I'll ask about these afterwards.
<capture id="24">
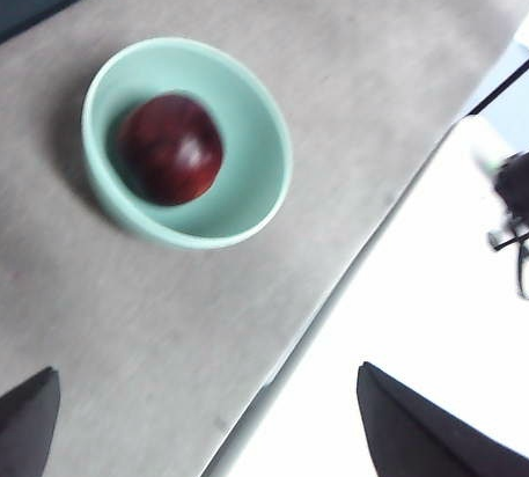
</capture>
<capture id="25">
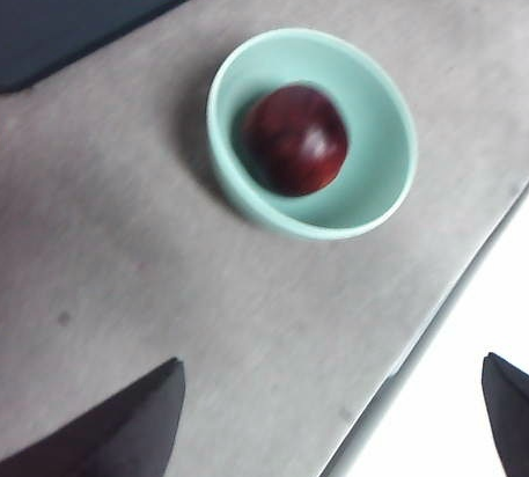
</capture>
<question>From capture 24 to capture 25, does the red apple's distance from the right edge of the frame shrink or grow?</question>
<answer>shrink</answer>
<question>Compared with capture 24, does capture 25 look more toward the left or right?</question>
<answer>left</answer>
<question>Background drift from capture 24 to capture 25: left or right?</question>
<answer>right</answer>
